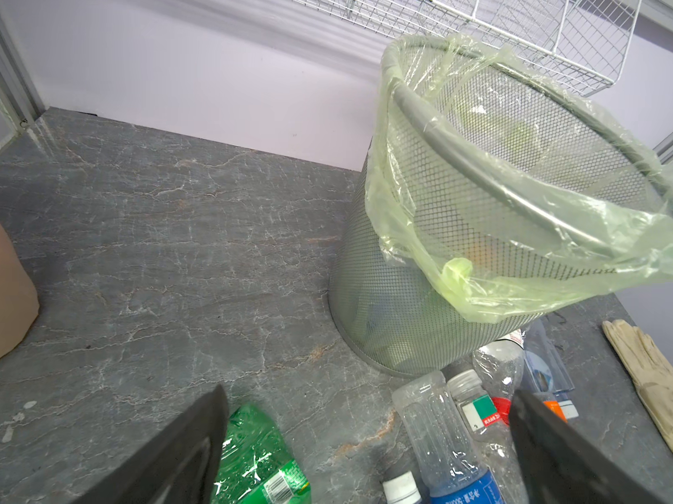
camera-to-green bottle at <258, 454> distance: 26.4 cm
the point at <634, 180> compared to the point at <157, 452>, nearer: the point at <157, 452>
the green bottle at <258, 454> → the point at <451, 148> length: 28.3 cm
the point at <99, 274> to the bin at <388, 305> straight line: 33.3 cm
sensor-to-bin at <388, 305> distance: 27.3 cm
